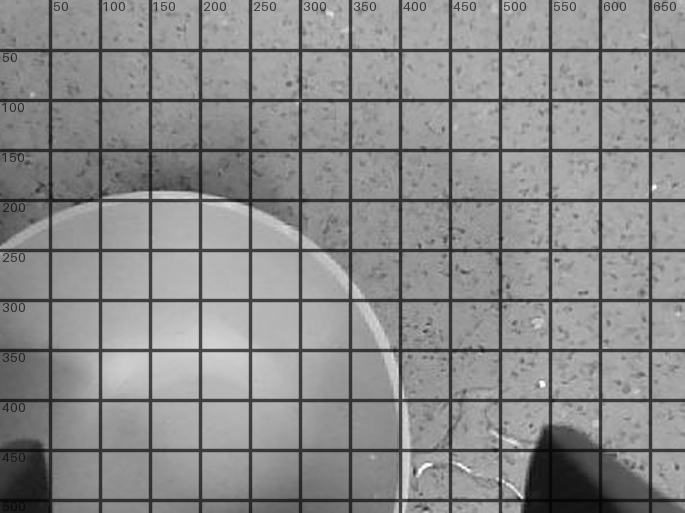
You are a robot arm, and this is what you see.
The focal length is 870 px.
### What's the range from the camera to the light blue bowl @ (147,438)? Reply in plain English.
It's roughly 30.7 centimetres from the lens.

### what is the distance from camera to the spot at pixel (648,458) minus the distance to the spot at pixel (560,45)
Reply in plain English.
Depth difference is -5.6 centimetres.

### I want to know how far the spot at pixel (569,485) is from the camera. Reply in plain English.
It's roughly 10.4 centimetres from the lens.

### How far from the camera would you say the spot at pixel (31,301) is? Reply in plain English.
I'd say 27.6 centimetres.

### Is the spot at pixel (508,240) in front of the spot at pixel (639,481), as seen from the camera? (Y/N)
N

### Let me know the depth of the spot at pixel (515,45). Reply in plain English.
Roughly 35.5 centimetres from the viewpoint.

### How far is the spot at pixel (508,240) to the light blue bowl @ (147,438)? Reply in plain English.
The distance is about 15.0 centimetres.

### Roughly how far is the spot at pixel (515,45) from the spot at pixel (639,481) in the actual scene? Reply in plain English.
Estimated: 28.1 centimetres.

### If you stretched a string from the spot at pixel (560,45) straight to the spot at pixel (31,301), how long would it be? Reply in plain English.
It comes to 22.4 centimetres.

